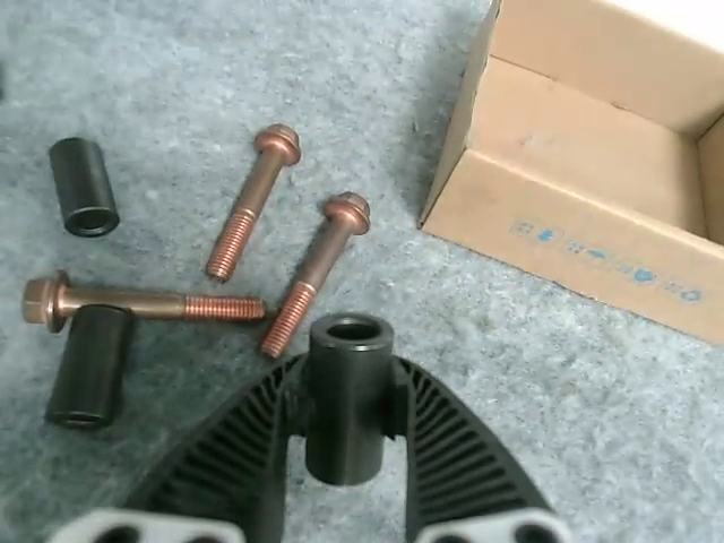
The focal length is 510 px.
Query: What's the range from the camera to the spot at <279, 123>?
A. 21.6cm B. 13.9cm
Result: A
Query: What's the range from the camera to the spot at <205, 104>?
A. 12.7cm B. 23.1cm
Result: B
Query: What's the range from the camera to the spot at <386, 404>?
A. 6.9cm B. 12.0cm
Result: B
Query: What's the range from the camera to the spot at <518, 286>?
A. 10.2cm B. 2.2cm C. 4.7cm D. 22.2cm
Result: D
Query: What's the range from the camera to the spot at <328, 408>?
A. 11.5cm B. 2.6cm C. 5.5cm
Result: A
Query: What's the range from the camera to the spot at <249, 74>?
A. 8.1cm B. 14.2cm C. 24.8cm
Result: C
